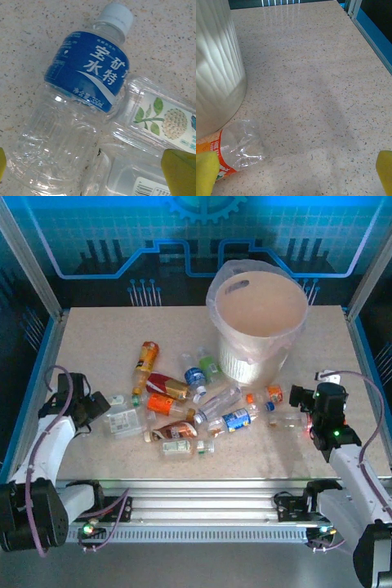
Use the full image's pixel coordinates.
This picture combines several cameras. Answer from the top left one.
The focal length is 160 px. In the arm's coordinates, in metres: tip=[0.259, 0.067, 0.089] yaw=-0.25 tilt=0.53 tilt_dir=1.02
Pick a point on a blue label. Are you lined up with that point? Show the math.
Blue label: at (80, 81)
Going straight down, the gripper lands at: (71, 131)
Offset right in the picture ≈ 0.001 m
Offset up in the picture ≈ 0.046 m
Picture right, in the arm's axes = (cos(yaw), sin(yaw)) = (cos(-0.25), sin(-0.25)) = (0.969, -0.247)
Picture up, in the arm's axes = (-sin(yaw), cos(yaw)) = (0.247, 0.969)
Move = offset right × picture right + offset up × picture up = 0.001 × (0.969, -0.247) + 0.046 × (0.247, 0.969) = (0.012, 0.044) m
New position = tip + move = (0.259, 0.067) + (0.012, 0.044) = (0.271, 0.111) m
Length of the move = √(0.012² + 0.044²) = 0.046 m
Lined up (within 0.02 m)? 0.046 ≥ 0.02, so no
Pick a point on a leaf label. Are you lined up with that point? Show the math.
Leaf label: at (166, 123)
Going straight down, the gripper lands at: (71, 131)
Offset right in the picture ≈ 0.071 m
Offset up in the picture ≈ 0.015 m
Picture right, in the arm's axes = (cos(yaw), sin(yaw)) = (cos(-0.25), sin(-0.25)) = (0.969, -0.247)
Picture up, in the arm's axes = (-sin(yaw), cos(yaw)) = (0.247, 0.969)
Move = offset right × picture right + offset up × picture up = 0.071 × (0.969, -0.247) + 0.015 × (0.247, 0.969) = (0.073, -0.003) m
New position = tip + move = (0.259, 0.067) + (0.073, -0.003) = (0.332, 0.064) m
Length of the move = √(0.073² + (-0.003)²) = 0.073 m
Lined up (within 0.02 m)? 0.073 ≥ 0.02, so no
